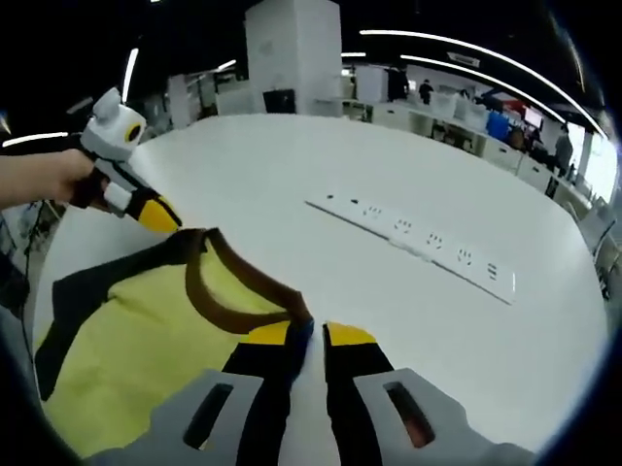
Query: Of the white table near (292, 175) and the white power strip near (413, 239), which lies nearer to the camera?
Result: The white power strip
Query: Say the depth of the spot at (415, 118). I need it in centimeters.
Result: About 173.0cm
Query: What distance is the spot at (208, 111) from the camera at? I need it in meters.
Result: About 4.388m
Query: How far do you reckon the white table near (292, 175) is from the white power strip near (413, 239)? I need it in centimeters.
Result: About 22.5cm
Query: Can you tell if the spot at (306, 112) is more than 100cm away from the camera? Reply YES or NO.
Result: YES
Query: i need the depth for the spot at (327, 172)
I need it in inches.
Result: About 13.6in
